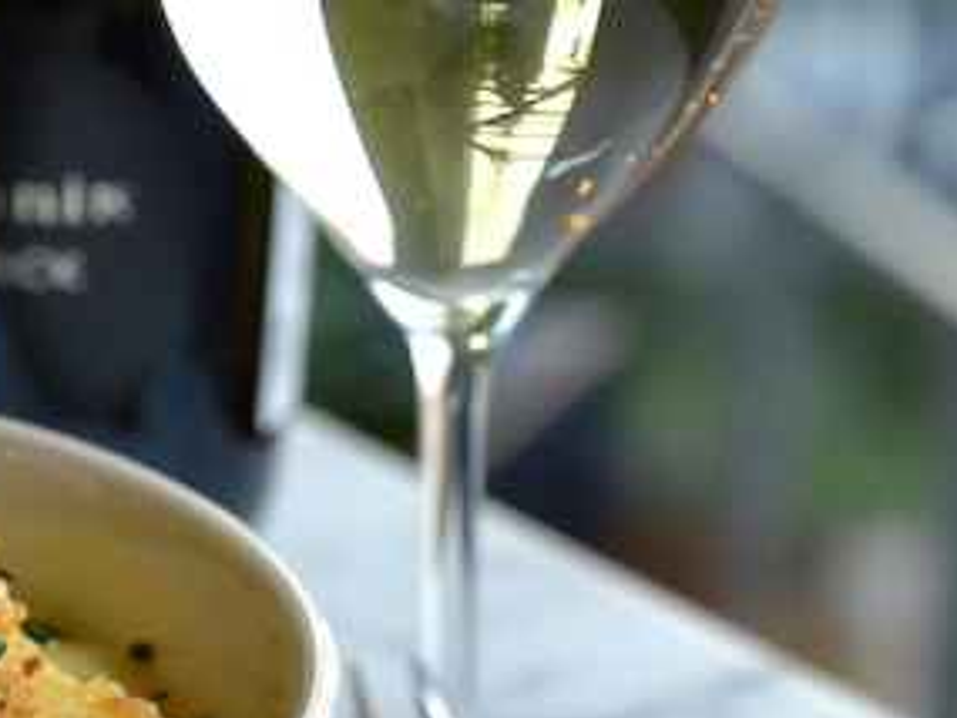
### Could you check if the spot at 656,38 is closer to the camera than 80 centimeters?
yep

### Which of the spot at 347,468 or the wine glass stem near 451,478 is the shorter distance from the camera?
the wine glass stem near 451,478

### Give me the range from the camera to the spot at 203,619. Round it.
about 51 centimeters

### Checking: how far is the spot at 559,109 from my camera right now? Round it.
about 53 centimeters

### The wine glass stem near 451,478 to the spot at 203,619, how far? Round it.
about 8 centimeters

